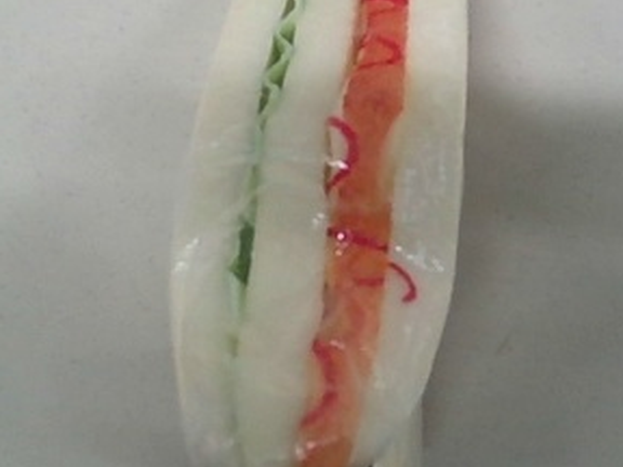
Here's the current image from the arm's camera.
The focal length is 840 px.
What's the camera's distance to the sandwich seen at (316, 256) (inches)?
The camera is 5.3 in from the sandwich seen at (316, 256).
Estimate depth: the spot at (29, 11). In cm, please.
Close to 20.5 cm.
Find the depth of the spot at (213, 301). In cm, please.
13.2 cm or so.
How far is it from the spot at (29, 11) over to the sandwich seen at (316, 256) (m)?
Close to 0.114 m.
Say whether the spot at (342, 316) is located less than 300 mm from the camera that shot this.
yes
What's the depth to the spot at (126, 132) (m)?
0.213 m.
